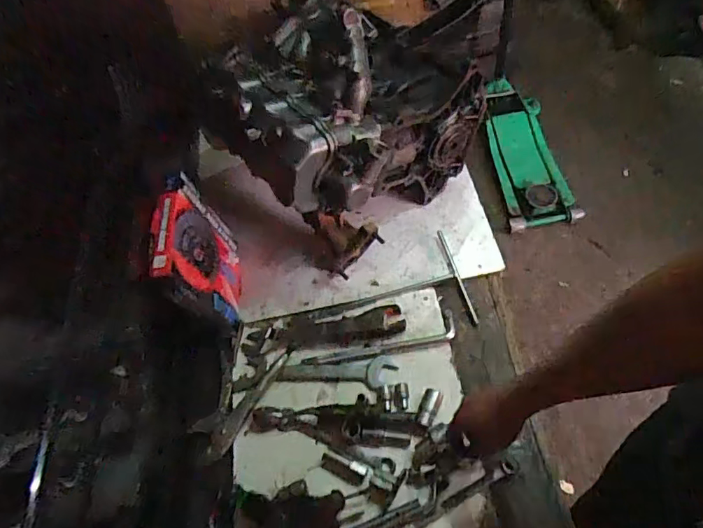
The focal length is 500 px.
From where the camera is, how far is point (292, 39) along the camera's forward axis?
77.4 centimetres

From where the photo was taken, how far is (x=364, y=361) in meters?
0.809

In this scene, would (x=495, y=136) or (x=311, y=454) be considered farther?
(x=495, y=136)

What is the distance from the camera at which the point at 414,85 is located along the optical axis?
86.2 cm

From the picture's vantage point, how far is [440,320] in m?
0.833

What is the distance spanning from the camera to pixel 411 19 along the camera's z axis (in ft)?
3.448

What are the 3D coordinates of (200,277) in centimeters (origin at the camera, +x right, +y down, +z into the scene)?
(-23.3, 2.1, 79.9)

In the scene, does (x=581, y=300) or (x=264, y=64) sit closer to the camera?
(x=264, y=64)

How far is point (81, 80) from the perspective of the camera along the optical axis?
28.19 inches

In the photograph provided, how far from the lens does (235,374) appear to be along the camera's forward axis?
0.824m

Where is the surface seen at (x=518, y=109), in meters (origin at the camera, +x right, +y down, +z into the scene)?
(0.634, -0.584, 1.846)

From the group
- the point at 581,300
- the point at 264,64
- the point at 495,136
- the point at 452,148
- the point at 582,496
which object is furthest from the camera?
the point at 495,136

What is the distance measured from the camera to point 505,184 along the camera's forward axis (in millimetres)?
1646

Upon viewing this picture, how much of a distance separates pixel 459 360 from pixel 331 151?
1.257ft

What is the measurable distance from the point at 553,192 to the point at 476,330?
1039mm

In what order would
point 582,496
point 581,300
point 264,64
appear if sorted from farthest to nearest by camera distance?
point 581,300 > point 264,64 > point 582,496

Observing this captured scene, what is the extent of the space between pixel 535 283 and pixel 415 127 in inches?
36.29

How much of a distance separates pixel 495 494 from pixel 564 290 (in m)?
0.995

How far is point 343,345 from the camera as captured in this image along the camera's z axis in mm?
831

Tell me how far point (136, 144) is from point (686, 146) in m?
2.113

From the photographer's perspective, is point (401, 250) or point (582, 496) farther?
point (401, 250)

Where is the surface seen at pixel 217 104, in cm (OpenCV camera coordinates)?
(-20.2, -24.1, 77.8)

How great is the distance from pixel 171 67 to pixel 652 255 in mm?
1511
